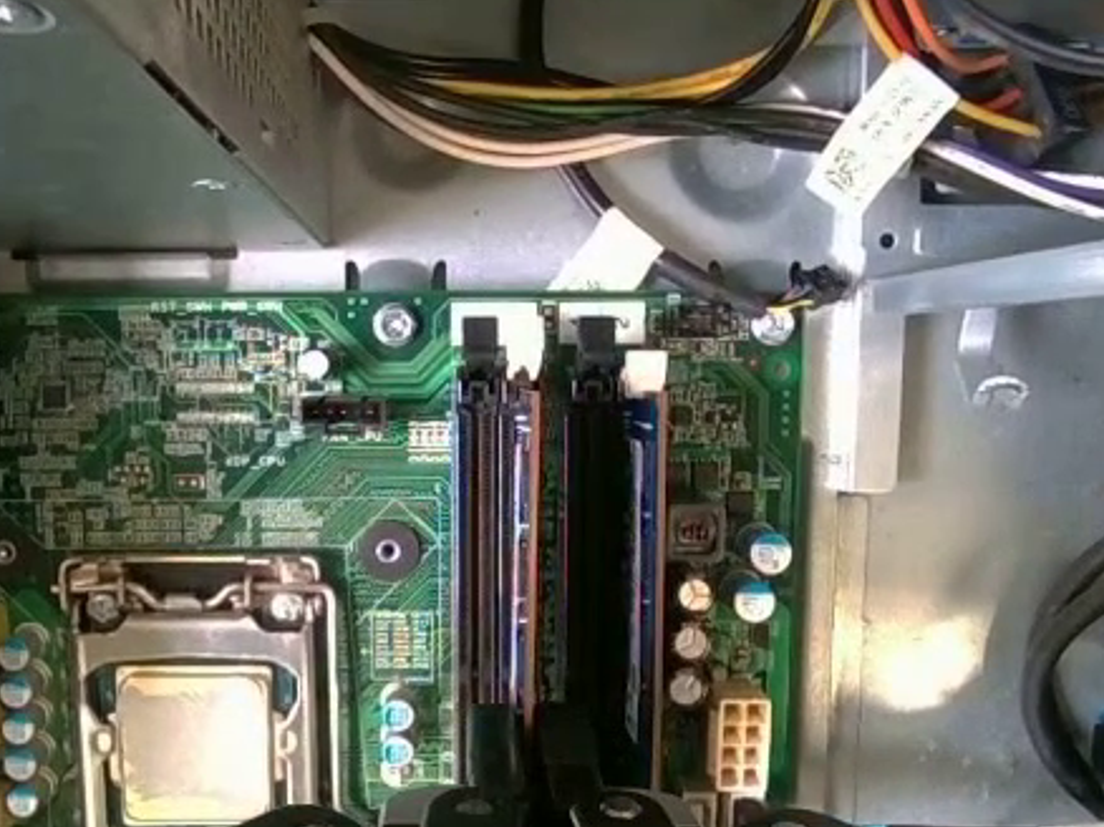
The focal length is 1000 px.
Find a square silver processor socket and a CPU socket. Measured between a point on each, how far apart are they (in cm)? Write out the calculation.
Square silver processor socket: pixel (192, 757), depth ≈ 19.5 cm
CPU socket: pixel (205, 651), depth ≈ 19.2 cm
Difference in the image plane ≈ 2.1 cm
Depth difference = 19.5 - 19.2 = 0.3 cm
Straight-line distance = sqrt(difference in the image plane^2 + depth difference^2) = sqrt(2.1^2 + 0.3^2) = 2.1 cm
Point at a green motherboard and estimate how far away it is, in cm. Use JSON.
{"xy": [36, 588], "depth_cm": 19.5}
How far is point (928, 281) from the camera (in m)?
0.167
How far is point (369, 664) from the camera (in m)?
0.197
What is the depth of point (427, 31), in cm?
19.2
